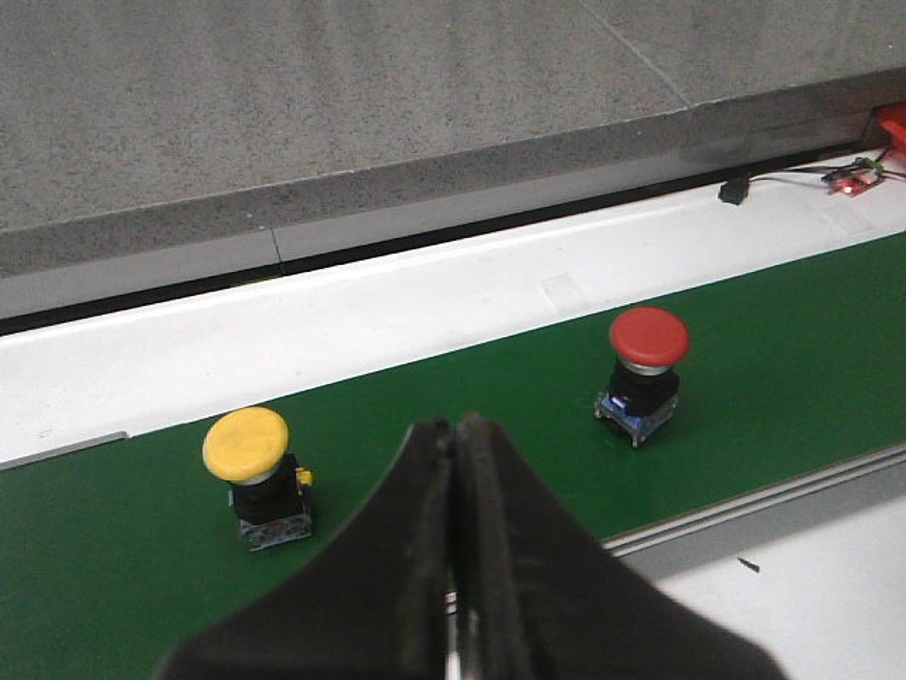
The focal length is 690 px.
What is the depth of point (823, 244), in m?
0.603
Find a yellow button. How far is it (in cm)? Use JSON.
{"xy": [247, 442], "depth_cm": 31.0}
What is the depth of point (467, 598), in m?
0.093
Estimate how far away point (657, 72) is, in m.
0.642
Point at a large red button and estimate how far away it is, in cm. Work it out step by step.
Position in the image: (649, 336)
Opposite edges: (610, 336), (688, 336)
Size in the image = 688 - 610 = 78 px
Actual size ~ 3.7 cm
Depth = focal length * actual size / size in the image = 690 * 3.7 / 78 = 32.7 cm
